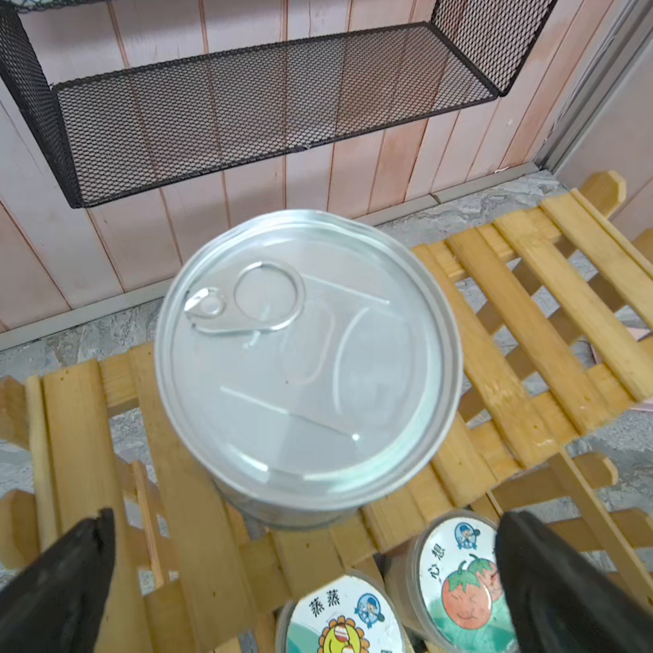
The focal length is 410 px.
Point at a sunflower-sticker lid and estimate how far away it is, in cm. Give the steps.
Pixel: (345, 618)
Opposite edges: (291, 613), (393, 613)
Size in pixels = 393 − 291 = 102 px
True size ≈ 6.7 cm
Depth = focal length × true size ÷ size in pixels = 410 × 6.7 ÷ 102 = 26.9 cm
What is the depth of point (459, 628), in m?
0.264
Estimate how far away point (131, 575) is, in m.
0.127
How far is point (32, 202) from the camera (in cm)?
37.9
